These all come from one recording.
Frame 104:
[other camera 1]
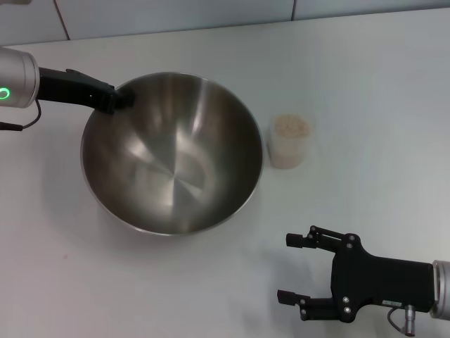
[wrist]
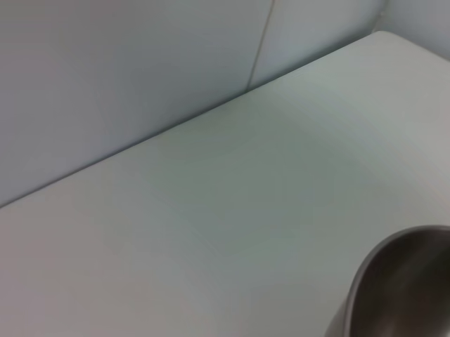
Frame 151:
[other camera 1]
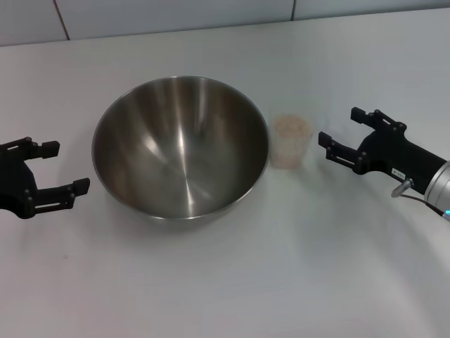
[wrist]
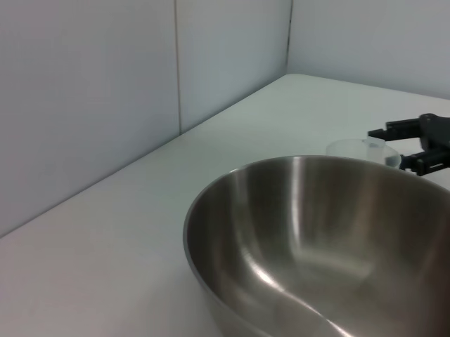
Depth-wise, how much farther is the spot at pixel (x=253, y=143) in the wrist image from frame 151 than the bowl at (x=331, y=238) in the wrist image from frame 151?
22.0 cm

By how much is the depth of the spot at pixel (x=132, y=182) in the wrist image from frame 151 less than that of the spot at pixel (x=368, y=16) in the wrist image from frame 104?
18.6 cm

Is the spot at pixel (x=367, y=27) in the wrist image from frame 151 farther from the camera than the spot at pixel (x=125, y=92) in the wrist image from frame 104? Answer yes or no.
Yes

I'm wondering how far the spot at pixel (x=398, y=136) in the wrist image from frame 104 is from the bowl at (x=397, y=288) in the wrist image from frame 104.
26.7 cm

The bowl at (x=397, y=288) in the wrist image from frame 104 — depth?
29.5 cm

